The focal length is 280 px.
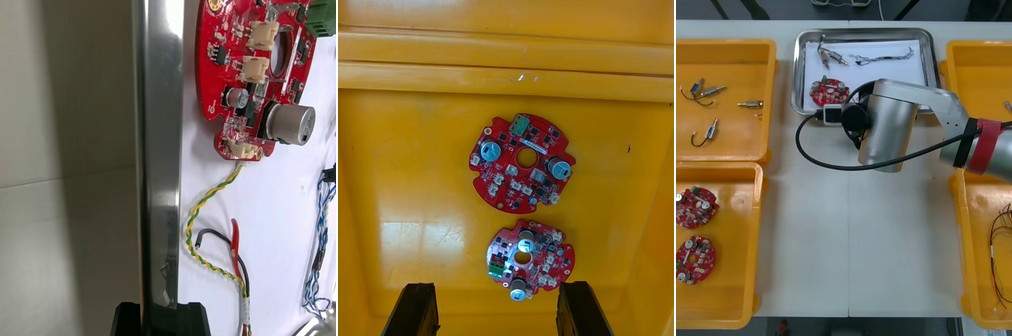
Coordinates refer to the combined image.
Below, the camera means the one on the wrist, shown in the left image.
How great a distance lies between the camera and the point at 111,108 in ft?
0.338

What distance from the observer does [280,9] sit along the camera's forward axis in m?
0.135

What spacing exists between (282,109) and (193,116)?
5.3 cm

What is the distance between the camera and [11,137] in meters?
0.086

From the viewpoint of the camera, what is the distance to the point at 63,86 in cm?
9.1

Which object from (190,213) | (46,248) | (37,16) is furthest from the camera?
(190,213)

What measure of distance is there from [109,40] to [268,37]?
7.0cm

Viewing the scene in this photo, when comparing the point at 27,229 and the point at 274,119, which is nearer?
the point at 27,229

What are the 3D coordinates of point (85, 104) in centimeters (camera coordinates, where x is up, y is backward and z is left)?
(2.2, -9.7, 2.9)

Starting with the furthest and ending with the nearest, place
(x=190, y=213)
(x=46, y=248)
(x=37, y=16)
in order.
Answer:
(x=190, y=213) > (x=46, y=248) > (x=37, y=16)

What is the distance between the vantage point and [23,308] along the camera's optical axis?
0.105 meters

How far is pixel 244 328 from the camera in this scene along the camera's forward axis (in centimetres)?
22.1

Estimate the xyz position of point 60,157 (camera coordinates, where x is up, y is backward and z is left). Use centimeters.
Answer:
(0.4, -9.7, 3.8)

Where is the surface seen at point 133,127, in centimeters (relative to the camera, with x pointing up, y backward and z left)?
(1.6, -11.1, 1.4)

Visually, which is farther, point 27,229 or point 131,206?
point 131,206

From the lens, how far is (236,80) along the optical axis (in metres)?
0.127

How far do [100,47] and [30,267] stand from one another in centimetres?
8.4

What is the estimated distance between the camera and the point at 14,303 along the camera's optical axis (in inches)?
4.01

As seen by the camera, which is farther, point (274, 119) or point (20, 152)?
point (274, 119)

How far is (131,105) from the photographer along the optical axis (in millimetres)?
108

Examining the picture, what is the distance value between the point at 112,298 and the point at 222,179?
0.274 ft

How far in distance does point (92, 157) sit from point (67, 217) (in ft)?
0.083
